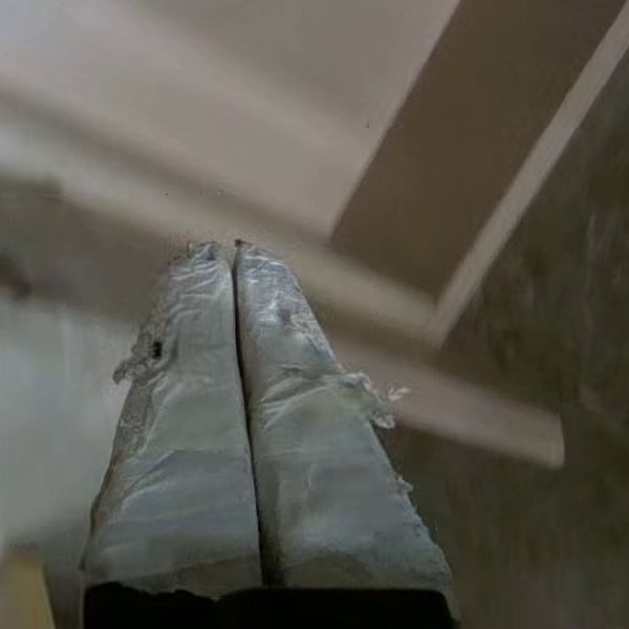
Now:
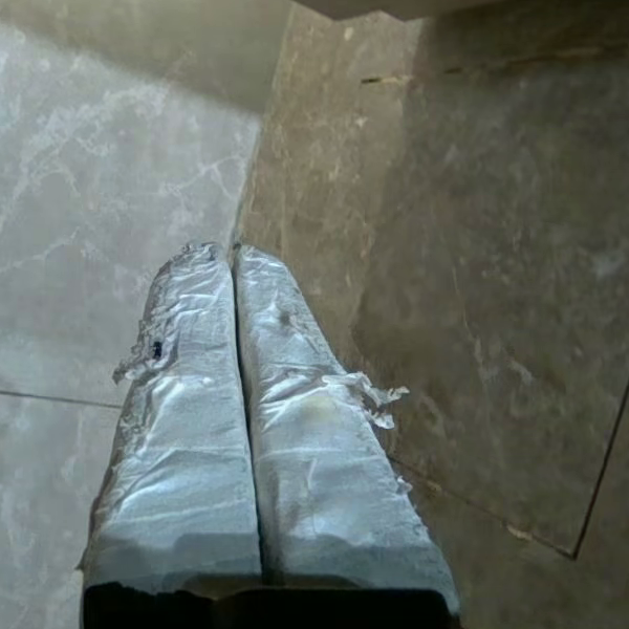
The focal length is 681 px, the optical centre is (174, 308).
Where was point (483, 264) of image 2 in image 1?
[620, 142]
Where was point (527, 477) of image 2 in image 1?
[613, 350]
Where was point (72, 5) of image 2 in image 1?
out of view
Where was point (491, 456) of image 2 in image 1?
[578, 328]
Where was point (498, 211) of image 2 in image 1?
out of view
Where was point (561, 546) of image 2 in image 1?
out of view
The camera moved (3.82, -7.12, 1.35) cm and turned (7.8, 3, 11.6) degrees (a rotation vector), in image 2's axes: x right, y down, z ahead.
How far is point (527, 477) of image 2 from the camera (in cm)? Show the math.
Match in image 1: (613, 350)
Lens distortion: small
With the camera's turn undone = (613, 350) rotated by (-7.8, -3, -11.6) degrees = (577, 357)
Disparity in y = 357 - 477 = -120 px
Pixels from centre = 357 - 308 = 49 px
Depth = (focal length * move down - pixels from centre * move ahead) / disparity = (681 * (-7.12) - 49 * 1.35) / (-120) = (-4848.72 - 66.15) / (-120) = -4914.87 / (-120) = 41.0 cm
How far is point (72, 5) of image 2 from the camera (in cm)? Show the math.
Match in image 1: out of view, so can't triangulate
Estimated depth ≈ 61.6 cm
